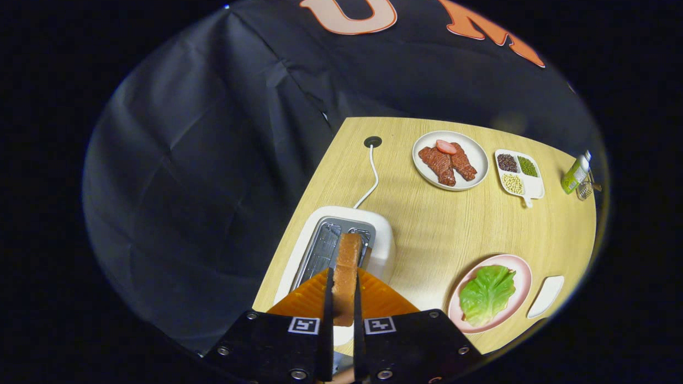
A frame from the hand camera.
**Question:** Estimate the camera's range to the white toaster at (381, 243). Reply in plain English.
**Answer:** I'd say 19.8 centimetres.

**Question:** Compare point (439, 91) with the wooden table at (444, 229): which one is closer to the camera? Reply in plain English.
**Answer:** That's the wooden table at (444, 229).

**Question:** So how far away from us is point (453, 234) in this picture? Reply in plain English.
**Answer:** Looks like 31.5 centimetres.

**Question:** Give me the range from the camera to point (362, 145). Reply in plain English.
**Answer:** The depth is 54.4 centimetres.

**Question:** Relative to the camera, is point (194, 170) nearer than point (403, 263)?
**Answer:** Nope

